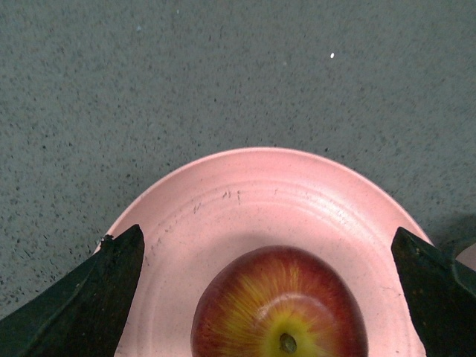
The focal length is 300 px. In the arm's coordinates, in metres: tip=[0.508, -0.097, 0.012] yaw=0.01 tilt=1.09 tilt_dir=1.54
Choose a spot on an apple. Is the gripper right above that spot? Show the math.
Apple: at (278, 309)
Going straight down, the gripper lands at: (254, 263)
Error right in the image ≈ 0.009 m
Error up in the image ≈ -0.019 m
Image right, in the arm's axes = (cos(yaw), sin(yaw)) = (cos(0.01), sin(0.01)) = (1.000, 0.010)
Image up, in the arm's axes = (-sin(yaw), cos(yaw)) = (-0.010, 1.000)
Move = error right × image right + error up × image up = 0.009 × (1.000, 0.010) + (-0.019) × (-0.010, 1.000) = (0.009, -0.019) m
New position = tip + move = (0.508, -0.097) + (0.009, -0.019) = (0.517, -0.116) m
Length of the move = √(0.009² + (-0.019)²) = 0.021 m
Lined up (within 0.02 m)? 0.021 ≥ 0.02, so no
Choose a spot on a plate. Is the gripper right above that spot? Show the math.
Plate: at (253, 190)
Going straight down, the gripper lands at: (254, 263)
Error right in the image ≈ 0.008 m
Error up in the image ≈ 0.068 m
Image right, in the arm's axes = (cos(yaw), sin(yaw)) = (cos(0.01), sin(0.01)) = (1.000, 0.010)
Image up, in the arm's axes = (-sin(yaw), cos(yaw)) = (-0.010, 1.000)
Move = error right × image right + error up × image up = 0.008 × (1.000, 0.010) + 0.068 × (-0.010, 1.000) = (0.007, 0.068) m
New position = tip + move = (0.508, -0.097) + (0.007, 0.068) = (0.515, -0.029) m
Length of the move = √(0.007² + 0.068²) = 0.068 m
Lined up (within 0.02 m)? 0.068 ≥ 0.02, so no
